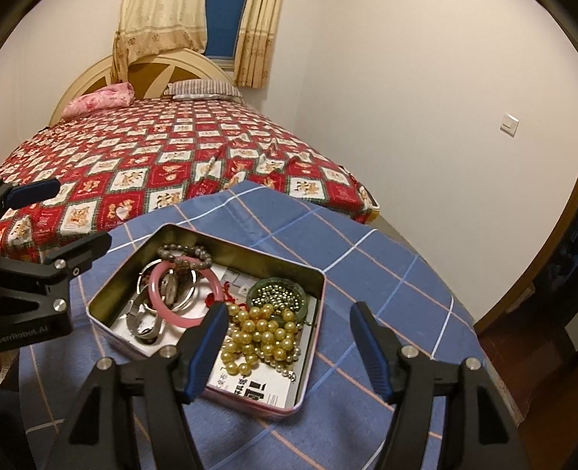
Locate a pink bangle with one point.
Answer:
[157, 303]

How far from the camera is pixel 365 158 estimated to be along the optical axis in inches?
62.43

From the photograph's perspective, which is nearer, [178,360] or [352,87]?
[178,360]

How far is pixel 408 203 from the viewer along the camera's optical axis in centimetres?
132.2

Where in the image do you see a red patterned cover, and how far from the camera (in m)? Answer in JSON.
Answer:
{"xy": [161, 166], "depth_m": 0.445}

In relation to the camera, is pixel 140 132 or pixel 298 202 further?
pixel 140 132

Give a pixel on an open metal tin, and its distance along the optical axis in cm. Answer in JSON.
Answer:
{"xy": [115, 284], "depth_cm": 18.2}

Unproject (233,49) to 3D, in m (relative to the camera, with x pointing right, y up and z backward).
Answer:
(-0.520, 1.794, -1.670)

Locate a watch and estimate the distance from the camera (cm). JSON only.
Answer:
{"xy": [142, 324], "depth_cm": 19.2}

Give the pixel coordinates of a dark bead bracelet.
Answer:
(184, 250)

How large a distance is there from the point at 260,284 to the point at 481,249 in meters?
1.22

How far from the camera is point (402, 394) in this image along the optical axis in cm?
5.5

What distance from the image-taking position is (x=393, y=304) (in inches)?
11.02

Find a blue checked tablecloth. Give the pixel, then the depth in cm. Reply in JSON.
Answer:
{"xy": [370, 276], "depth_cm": 31.6}

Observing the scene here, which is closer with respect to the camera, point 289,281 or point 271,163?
point 289,281

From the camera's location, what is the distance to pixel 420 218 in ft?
4.14

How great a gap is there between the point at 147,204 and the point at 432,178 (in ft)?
4.44

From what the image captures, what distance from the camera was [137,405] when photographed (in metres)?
0.13

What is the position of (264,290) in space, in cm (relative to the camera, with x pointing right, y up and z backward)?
(-2.6, -6.0, -24.8)

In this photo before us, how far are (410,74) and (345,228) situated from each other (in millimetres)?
1382

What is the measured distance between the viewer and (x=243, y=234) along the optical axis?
0.34 metres

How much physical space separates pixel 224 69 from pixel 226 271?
225.1 cm

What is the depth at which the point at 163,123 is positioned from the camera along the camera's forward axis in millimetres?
837
